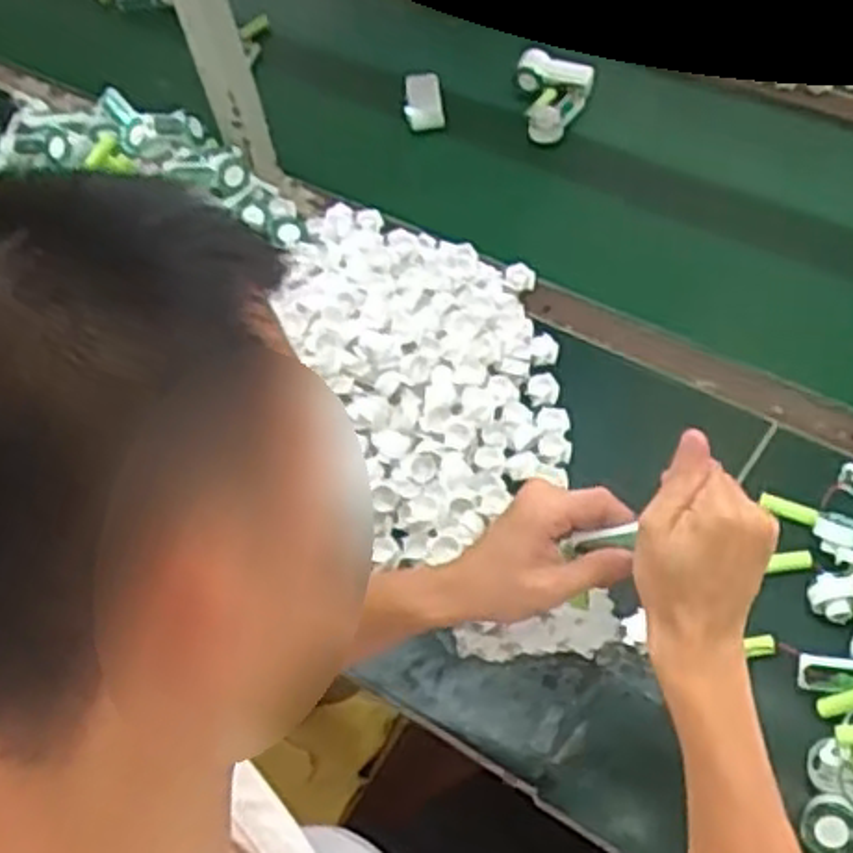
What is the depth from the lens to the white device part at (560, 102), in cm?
133.6
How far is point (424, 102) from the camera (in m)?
1.346
